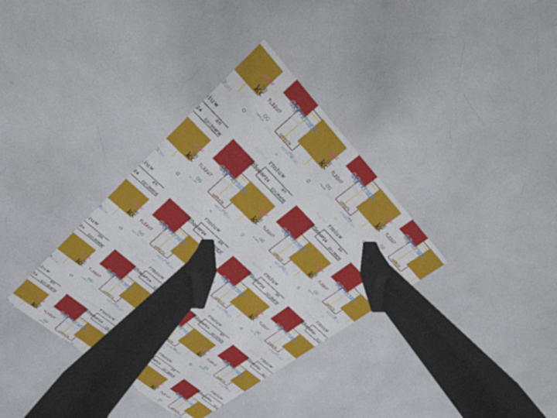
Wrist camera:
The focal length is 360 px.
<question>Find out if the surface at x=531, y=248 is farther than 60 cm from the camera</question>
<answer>no</answer>
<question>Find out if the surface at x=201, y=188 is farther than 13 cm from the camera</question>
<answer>yes</answer>
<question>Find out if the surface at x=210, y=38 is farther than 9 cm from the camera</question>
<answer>yes</answer>
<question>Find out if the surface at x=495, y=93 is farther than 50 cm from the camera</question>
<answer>no</answer>
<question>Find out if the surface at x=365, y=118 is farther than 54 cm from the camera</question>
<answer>no</answer>
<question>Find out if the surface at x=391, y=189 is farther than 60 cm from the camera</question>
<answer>no</answer>
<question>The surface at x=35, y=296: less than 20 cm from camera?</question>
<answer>no</answer>
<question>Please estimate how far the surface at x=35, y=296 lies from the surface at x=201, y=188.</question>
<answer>roughly 17.7 cm</answer>
